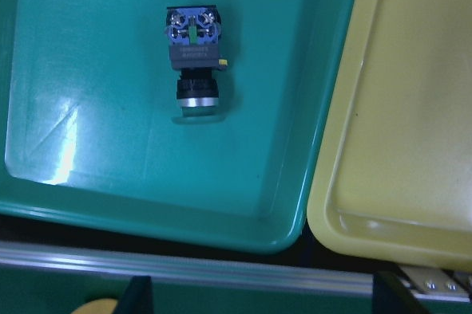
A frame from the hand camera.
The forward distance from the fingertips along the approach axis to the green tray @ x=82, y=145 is 129 mm.
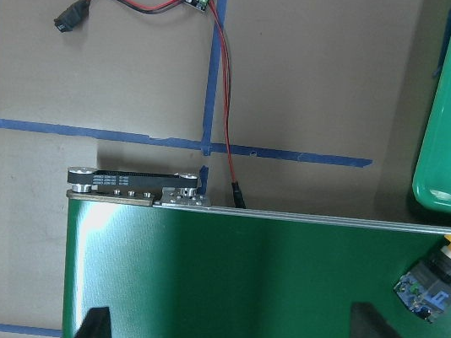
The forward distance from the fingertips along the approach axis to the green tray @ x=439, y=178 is 277 mm.
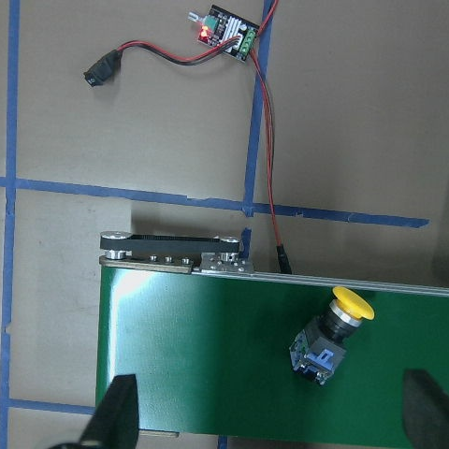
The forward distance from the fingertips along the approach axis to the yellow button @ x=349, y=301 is 181 mm.
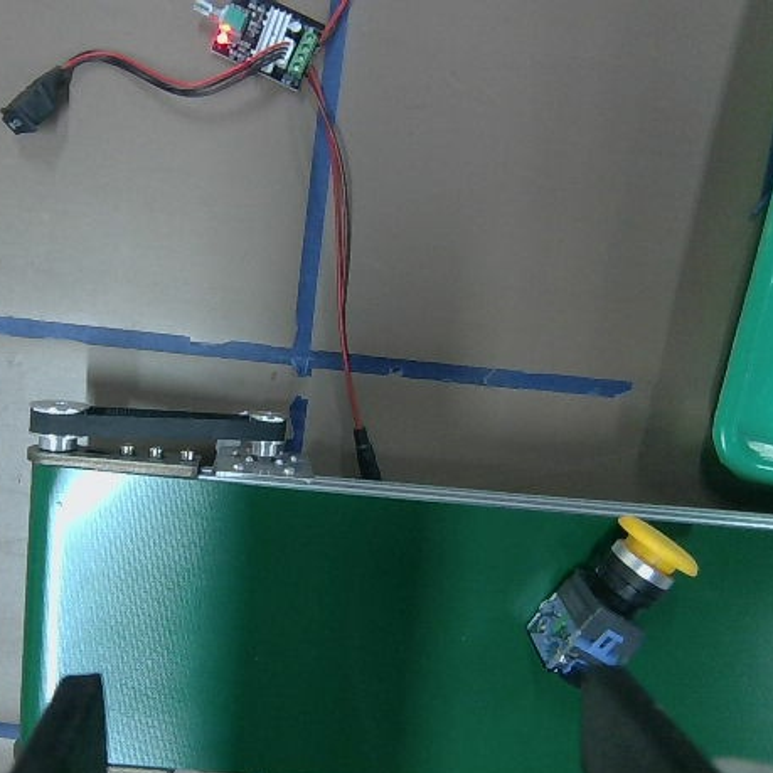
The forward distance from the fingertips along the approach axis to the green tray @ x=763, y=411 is 278 mm.
